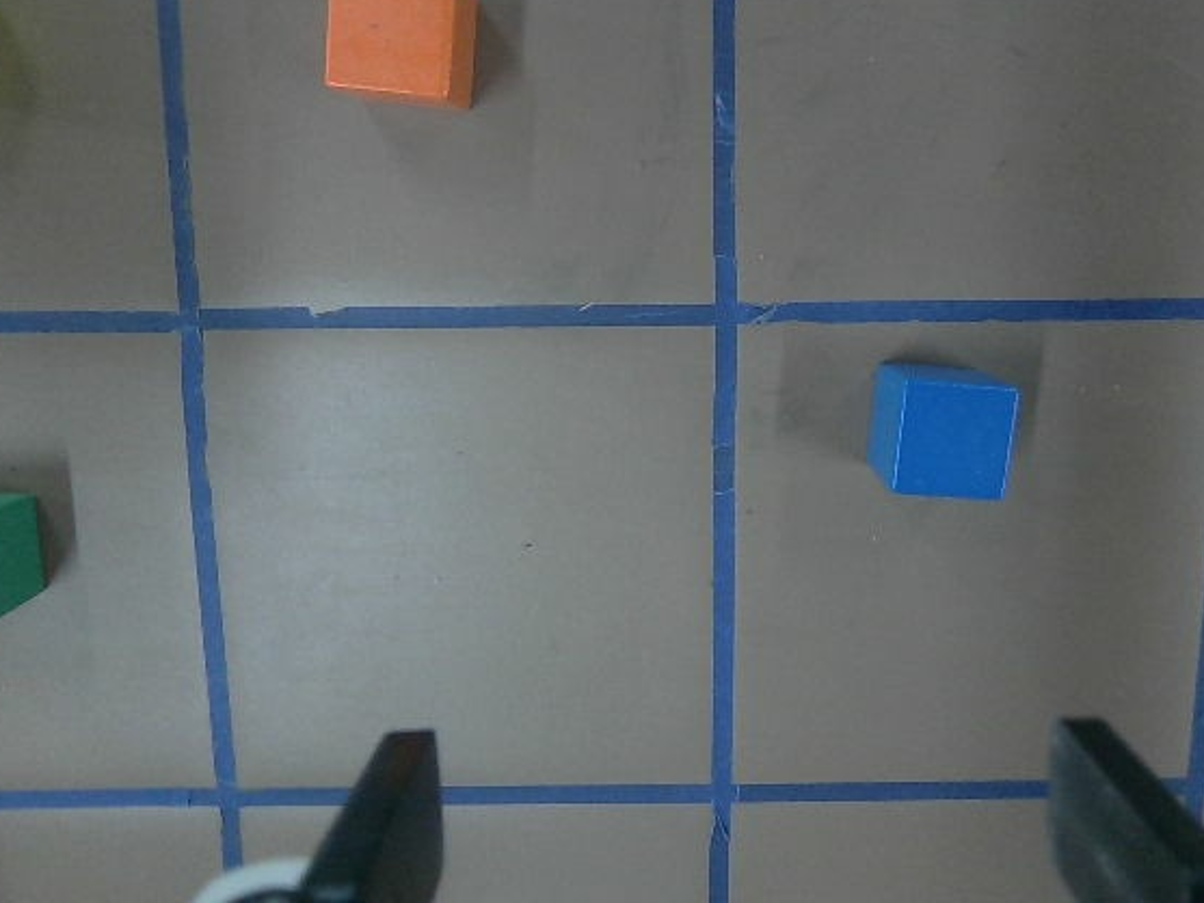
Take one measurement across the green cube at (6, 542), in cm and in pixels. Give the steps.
Physical size ≈ 5.3 cm
Endpoints: (6, 495), (6, 612)
Size in the image = 612 - 495 = 117 px
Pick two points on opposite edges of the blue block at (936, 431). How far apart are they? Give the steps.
Physical size ≈ 6.0 cm
Endpoints: (874, 425), (1013, 440)
Size in the image = sqrt((1013 - 874)^2 + (440 - 425)^2) = 140 px
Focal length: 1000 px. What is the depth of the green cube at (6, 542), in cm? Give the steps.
Distance from the camera = focal length * physical size / size in the image = 1000 * 5.3 / 117 = 45.3 cm
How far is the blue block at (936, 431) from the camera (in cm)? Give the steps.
Distance from the camera = focal length * physical size / size in the image = 1000 * 6.0 / 140 = 42.9 cm
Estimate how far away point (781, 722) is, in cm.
49.4
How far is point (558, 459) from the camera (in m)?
0.471
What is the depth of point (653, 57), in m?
0.441
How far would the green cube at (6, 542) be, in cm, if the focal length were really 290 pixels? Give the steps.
Distance from the camera = focal length * physical size / size in the image = 290 * 5.3 / 117 = 13.1 cm
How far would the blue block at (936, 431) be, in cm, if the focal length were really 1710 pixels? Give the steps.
Distance from the camera = focal length * physical size / size in the image = 1710 * 6.0 / 140 = 73.3 cm
